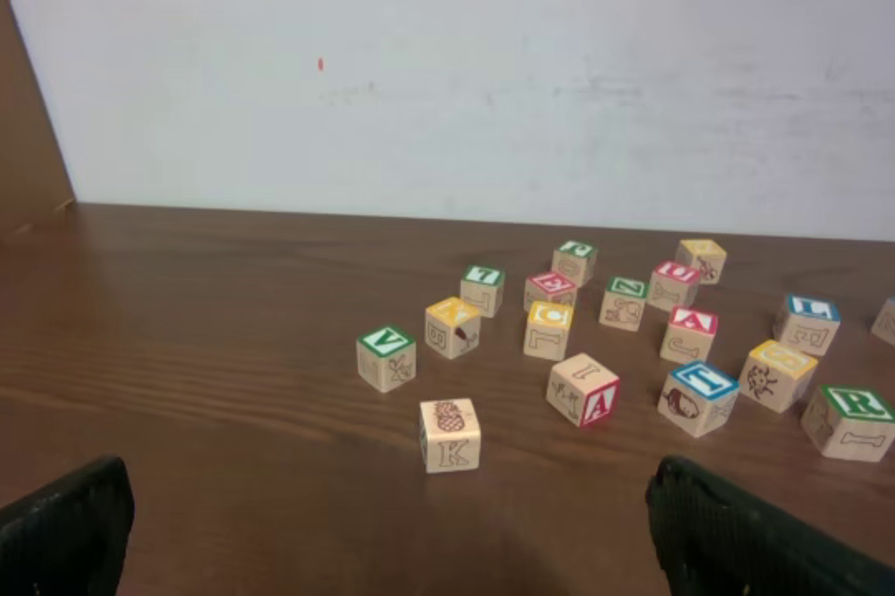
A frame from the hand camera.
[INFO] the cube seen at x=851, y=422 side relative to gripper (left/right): right
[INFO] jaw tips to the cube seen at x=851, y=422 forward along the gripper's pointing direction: 0.16 metres
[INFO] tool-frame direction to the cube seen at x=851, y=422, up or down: down
